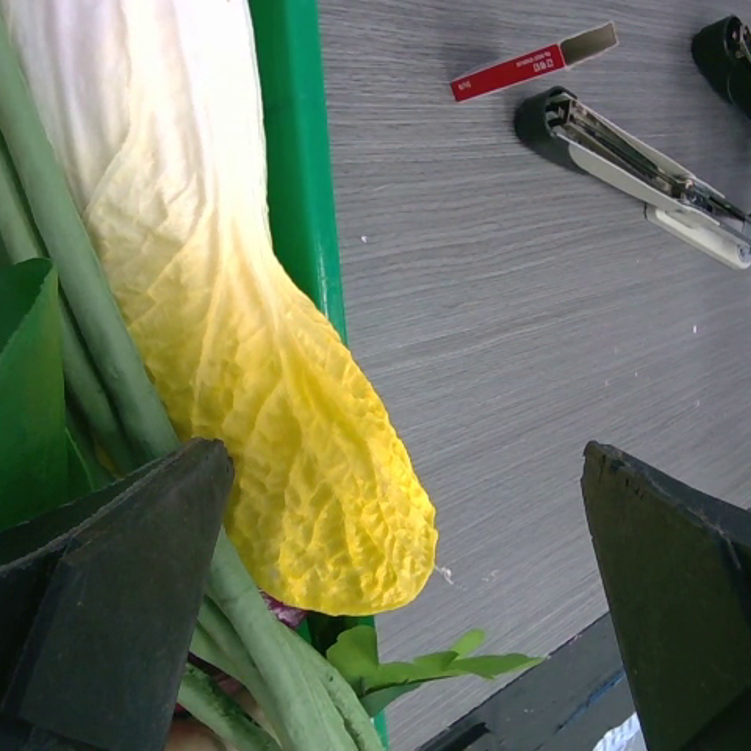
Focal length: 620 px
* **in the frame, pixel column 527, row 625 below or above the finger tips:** Below
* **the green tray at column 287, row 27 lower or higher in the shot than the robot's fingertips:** Higher
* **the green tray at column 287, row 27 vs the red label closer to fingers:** The green tray
